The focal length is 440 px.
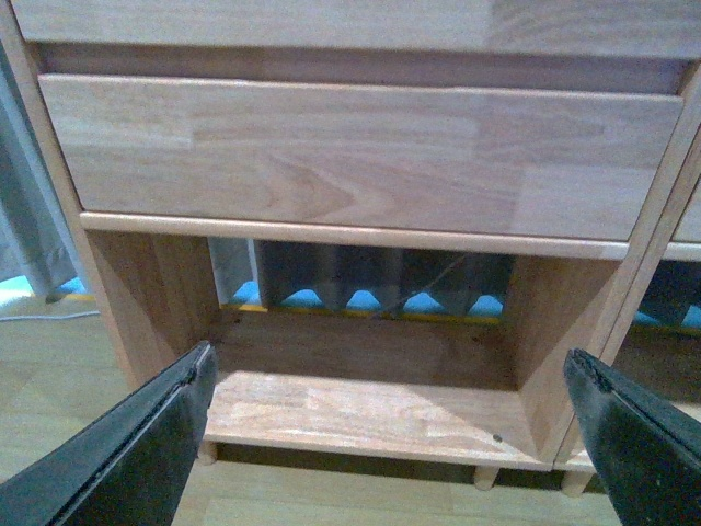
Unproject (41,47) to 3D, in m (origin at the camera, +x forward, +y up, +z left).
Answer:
(0.374, 0.191, 0.266)

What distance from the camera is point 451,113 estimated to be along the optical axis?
14.18 inches

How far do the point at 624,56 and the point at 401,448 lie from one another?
54.3cm

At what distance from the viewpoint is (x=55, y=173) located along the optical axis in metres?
0.43

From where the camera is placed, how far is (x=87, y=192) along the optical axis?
437mm

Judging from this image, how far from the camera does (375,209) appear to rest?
1.368 feet

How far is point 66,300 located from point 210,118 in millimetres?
1055

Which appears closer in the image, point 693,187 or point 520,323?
point 693,187

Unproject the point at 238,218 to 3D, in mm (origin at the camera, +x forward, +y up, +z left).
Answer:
(436, 51, 112)

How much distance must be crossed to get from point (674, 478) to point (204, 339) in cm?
84.6

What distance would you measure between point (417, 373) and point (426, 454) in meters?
0.17

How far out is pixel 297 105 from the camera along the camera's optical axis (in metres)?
0.37

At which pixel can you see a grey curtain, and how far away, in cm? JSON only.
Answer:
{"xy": [21, 218], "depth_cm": 95.5}

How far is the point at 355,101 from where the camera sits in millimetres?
362

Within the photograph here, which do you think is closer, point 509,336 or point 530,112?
point 530,112

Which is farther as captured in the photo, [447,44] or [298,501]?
[298,501]

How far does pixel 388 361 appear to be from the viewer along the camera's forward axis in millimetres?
816

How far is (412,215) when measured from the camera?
416 mm

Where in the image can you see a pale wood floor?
[66, 382]
